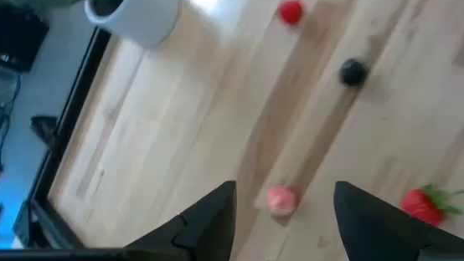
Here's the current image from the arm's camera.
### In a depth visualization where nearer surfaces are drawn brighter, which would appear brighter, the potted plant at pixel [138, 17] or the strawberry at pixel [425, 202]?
the strawberry

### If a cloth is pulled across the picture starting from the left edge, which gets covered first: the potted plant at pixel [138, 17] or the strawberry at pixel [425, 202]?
the potted plant

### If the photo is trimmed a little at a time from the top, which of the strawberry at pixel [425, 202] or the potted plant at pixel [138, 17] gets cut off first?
the potted plant

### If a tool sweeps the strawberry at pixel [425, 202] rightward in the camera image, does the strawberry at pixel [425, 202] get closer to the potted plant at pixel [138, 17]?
no

